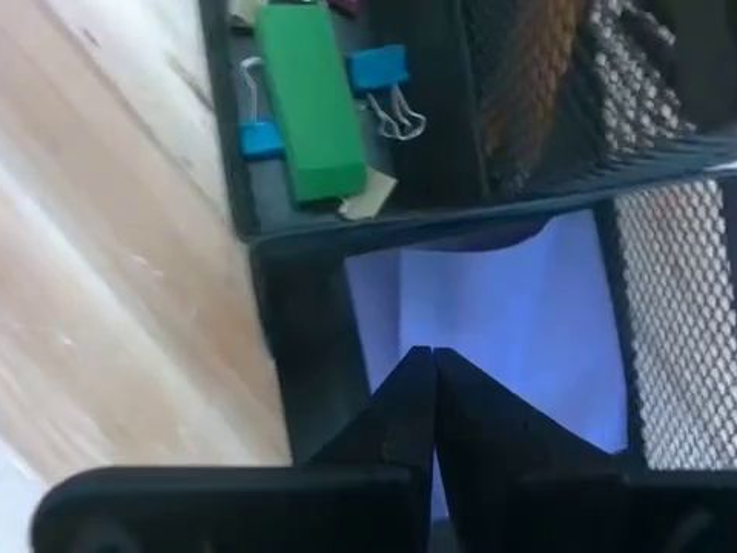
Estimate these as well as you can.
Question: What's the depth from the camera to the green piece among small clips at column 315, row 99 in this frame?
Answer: 127 millimeters or so.

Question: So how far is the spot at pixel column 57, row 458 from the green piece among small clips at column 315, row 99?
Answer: Around 114 millimeters, point to point.

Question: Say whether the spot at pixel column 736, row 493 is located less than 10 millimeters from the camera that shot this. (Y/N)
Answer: N.

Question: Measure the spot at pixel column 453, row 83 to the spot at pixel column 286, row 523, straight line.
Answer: Roughly 112 millimeters.

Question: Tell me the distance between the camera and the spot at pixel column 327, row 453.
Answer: Roughly 63 millimeters.

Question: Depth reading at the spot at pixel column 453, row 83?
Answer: Its depth is about 123 millimeters.

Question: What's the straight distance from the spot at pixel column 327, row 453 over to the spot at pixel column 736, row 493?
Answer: 43 millimeters

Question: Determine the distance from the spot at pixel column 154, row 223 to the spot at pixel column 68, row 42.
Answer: Approximately 50 millimeters.

